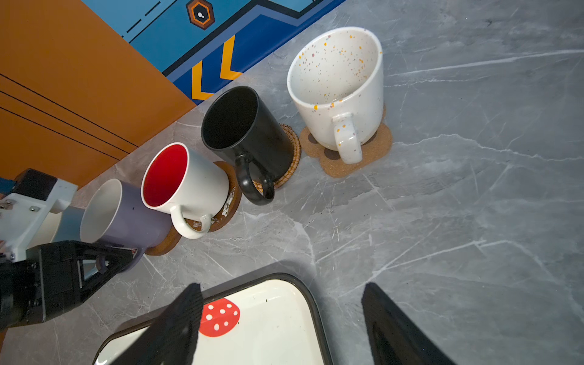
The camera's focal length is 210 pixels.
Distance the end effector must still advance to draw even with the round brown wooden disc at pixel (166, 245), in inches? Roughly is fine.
About 7 in

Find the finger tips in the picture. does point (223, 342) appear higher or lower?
Lower

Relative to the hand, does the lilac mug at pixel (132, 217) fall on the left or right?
Left

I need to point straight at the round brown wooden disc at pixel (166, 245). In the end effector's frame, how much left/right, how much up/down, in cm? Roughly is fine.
Left 19 cm, down 15 cm

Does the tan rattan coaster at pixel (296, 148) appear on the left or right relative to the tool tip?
Right

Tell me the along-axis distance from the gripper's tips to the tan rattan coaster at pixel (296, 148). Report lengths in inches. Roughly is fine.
About 9 in

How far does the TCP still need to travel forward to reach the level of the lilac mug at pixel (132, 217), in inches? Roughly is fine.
About 7 in

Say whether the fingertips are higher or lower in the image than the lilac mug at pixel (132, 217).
Lower

